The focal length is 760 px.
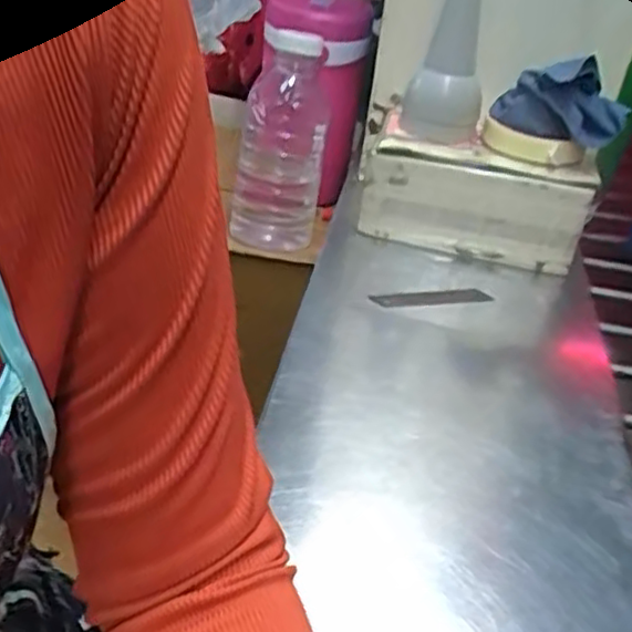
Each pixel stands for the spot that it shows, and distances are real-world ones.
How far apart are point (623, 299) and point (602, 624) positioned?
0.447 m

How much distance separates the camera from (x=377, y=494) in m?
0.431

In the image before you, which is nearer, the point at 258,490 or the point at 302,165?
the point at 258,490

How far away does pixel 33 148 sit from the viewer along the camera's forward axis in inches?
8.01

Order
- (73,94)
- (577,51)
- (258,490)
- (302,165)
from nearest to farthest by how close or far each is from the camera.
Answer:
(73,94) < (258,490) < (577,51) < (302,165)

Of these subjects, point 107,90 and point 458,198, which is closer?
point 107,90

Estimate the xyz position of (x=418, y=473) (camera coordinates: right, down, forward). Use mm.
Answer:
(61, 93, 451)

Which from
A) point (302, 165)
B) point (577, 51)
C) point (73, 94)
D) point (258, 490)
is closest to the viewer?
point (73, 94)

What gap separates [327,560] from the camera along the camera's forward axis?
0.418m

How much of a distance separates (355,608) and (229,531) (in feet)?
0.440

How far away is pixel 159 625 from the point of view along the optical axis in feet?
0.928

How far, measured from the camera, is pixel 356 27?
0.891 metres

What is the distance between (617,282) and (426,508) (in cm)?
43.3

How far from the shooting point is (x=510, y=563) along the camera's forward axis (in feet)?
1.324

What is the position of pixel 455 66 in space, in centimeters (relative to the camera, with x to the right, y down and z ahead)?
(11.7, -20.9, 63.8)

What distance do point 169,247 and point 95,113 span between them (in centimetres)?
4.8

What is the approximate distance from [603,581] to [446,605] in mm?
91

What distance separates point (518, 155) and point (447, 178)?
6.0cm

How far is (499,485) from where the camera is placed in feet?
1.480

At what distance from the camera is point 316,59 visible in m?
0.765

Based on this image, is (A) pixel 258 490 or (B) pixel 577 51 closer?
(A) pixel 258 490

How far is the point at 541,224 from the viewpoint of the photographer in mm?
628

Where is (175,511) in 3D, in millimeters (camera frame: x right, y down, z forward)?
(-52, 72, 280)
